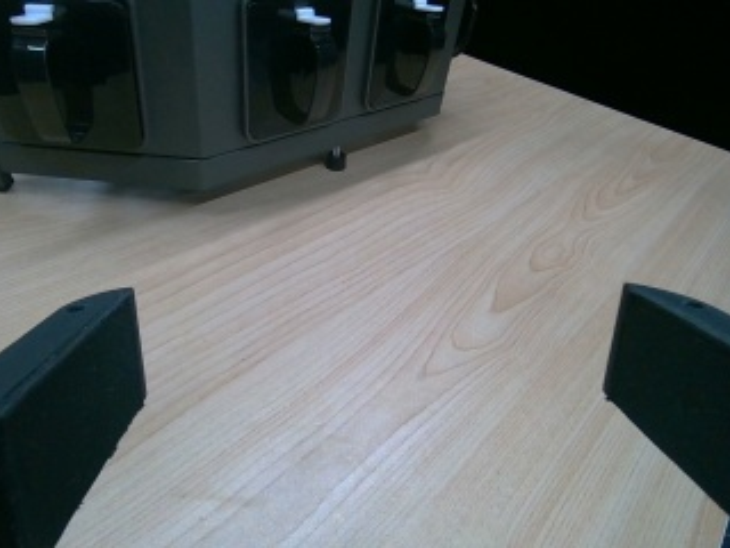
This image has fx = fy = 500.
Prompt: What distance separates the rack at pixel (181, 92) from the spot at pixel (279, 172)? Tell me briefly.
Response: Best guess: 0.144 meters.

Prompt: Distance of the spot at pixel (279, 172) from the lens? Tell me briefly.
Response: Somewhere near 0.451 meters.

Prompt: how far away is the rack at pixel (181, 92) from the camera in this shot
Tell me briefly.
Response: Around 0.315 meters.

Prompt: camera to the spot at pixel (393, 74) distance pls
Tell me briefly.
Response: Somewhere near 0.447 meters.

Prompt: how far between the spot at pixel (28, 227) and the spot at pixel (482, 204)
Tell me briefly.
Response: Estimated: 0.371 meters.

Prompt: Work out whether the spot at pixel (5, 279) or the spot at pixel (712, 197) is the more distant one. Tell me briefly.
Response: Farther: the spot at pixel (712, 197)

